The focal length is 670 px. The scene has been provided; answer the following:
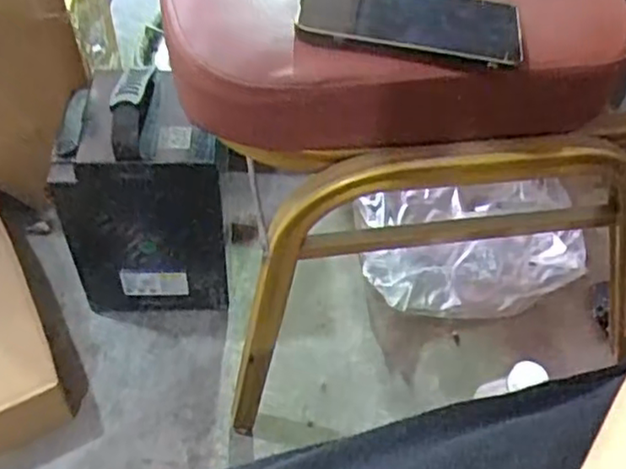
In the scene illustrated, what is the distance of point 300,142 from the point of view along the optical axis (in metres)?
0.50

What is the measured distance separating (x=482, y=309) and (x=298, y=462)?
0.63 metres

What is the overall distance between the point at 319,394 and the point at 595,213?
1.302 feet

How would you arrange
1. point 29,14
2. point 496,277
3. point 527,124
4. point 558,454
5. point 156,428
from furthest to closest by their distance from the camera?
point 496,277
point 156,428
point 29,14
point 527,124
point 558,454

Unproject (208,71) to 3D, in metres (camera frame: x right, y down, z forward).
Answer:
(-0.071, -0.112, 0.455)

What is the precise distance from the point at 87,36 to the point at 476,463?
650 mm

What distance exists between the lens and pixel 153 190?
0.70 metres

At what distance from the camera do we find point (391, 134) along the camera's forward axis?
50.4 cm

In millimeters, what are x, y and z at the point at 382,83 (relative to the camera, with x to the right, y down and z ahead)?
(49, -106, 468)

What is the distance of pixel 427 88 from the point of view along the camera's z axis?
1.564ft

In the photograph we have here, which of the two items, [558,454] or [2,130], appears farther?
[2,130]

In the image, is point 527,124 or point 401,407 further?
point 401,407

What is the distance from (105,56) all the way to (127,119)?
0.755 feet

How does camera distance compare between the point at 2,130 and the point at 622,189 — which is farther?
the point at 2,130

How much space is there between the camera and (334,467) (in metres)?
0.34

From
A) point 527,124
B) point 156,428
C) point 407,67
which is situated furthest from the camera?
point 156,428

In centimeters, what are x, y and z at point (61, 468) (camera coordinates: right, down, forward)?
(-28.0, 26.0, 73.9)

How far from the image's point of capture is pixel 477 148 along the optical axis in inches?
20.61

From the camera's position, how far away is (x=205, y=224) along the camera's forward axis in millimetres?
751

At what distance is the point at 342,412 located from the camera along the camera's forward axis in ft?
2.68

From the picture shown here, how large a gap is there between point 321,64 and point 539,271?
620mm

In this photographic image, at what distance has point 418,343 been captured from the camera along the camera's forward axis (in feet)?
2.87

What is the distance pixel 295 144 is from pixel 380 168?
6.8 cm
